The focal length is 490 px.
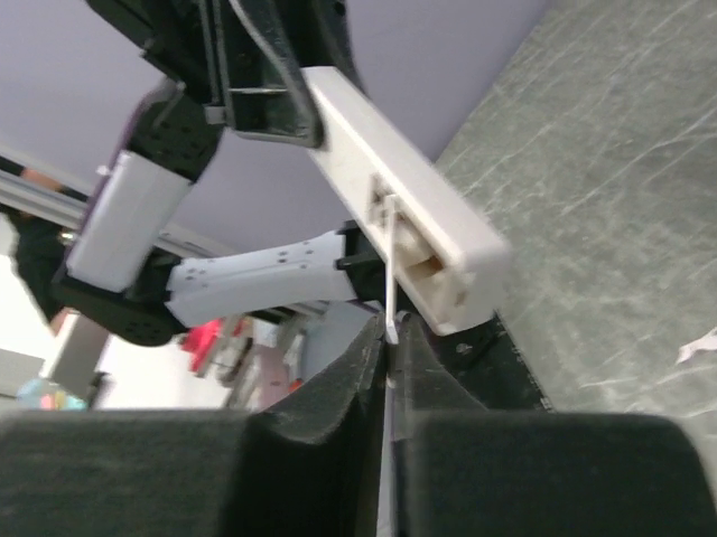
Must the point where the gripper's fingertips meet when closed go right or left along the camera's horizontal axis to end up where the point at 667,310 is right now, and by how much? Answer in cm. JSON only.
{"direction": "right", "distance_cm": 21.8}

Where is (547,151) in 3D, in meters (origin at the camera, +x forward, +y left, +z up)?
(0.528, -0.213, 0.132)

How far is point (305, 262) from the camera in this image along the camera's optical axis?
503 millimetres

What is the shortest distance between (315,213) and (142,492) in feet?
2.573

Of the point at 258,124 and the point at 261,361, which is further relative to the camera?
the point at 261,361

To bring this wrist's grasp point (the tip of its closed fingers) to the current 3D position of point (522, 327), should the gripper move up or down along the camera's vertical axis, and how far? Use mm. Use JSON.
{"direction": "down", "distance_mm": 39}

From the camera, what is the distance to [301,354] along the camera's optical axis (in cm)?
89.4

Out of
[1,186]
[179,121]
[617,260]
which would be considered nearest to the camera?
[179,121]

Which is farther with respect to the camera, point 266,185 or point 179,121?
point 266,185

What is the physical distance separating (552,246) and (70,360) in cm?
80.9

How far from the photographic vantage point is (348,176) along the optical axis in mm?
199

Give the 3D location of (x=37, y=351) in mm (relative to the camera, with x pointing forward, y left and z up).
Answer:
(2978, 1820, -476)

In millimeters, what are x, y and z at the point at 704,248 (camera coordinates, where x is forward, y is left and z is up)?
(329, -254, 14)

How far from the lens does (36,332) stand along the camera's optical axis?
300.0 cm

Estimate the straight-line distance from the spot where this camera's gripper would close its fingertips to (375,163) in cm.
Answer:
6.1

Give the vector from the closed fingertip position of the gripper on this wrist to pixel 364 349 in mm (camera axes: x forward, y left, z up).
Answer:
(-37, 10, -1)

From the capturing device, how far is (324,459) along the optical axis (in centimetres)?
4.7

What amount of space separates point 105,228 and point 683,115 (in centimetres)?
51.5

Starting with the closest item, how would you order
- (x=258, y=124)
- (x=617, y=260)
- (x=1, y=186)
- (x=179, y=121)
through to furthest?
(x=258, y=124), (x=179, y=121), (x=617, y=260), (x=1, y=186)

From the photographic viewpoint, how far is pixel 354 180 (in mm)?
195

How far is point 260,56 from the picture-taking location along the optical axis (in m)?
0.258

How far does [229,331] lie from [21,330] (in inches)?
86.81

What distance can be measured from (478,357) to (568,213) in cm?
17.2

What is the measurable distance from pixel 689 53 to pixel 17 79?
780 mm

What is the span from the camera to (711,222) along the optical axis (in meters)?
0.332

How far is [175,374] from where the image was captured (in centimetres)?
296.8
